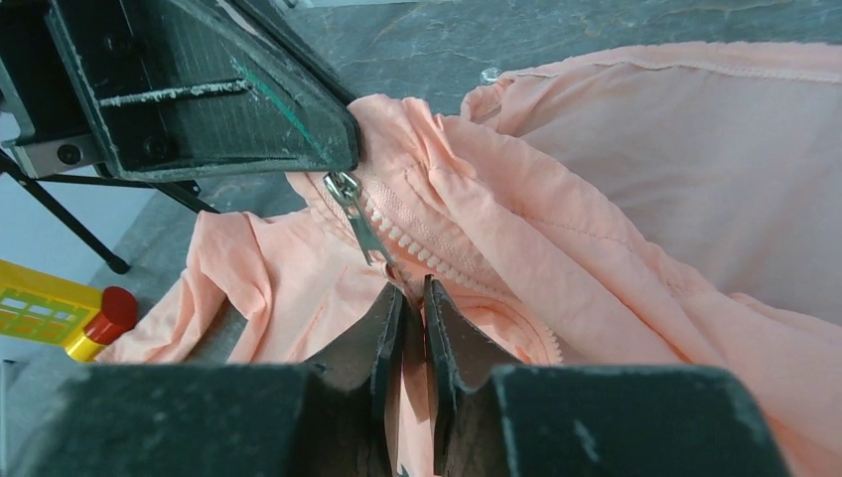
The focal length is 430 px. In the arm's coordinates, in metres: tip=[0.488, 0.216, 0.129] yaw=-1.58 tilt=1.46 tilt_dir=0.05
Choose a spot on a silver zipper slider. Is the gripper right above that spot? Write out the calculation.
Silver zipper slider: pixel (341, 183)
Spot straight below the gripper: (414, 288)
Error right in the picture ≈ 0.002 m
Error up in the picture ≈ 0.012 m
Picture right, in the arm's axes = (cos(yaw), sin(yaw)) = (cos(-1.58), sin(-1.58)) = (-0.009, -1.000)
Picture up, in the arm's axes = (-sin(yaw), cos(yaw)) = (1.000, -0.009)
Move = error right × picture right + error up × picture up = 0.002 × (-0.009, -1.000) + 0.012 × (1.000, -0.009) = (0.012, -0.002) m
Goal = tip + move = (0.488, 0.216) + (0.012, -0.002) = (0.500, 0.214) m
Distance to move = √(0.012² + (-0.002)²) = 0.012 m
Lined up (within 0.02 m)? 0.012 < 0.02, so yes
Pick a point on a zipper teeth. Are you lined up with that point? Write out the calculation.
Zipper teeth: pixel (387, 229)
Spot straight below the gripper: (414, 288)
Error right in the picture ≈ 0.009 m (measured parallel to the ground, though from here the point appears left of the landing spot)
Error up in the picture ≈ 0.003 m
Picture right, in the arm's axes = (cos(yaw), sin(yaw)) = (cos(-1.58), sin(-1.58)) = (-0.009, -1.000)
Picture up, in the arm's axes = (-sin(yaw), cos(yaw)) = (1.000, -0.009)
Move = error right × picture right + error up × picture up = 0.009 × (-0.009, -1.000) + 0.003 × (1.000, -0.009) = (0.003, -0.009) m
Goal = tip + move = (0.488, 0.216) + (0.003, -0.009) = (0.491, 0.207) m
Distance to move = √(0.003² + (-0.009)²) = 0.009 m
Lined up (within 0.02 m)? 0.009 < 0.02, so yes
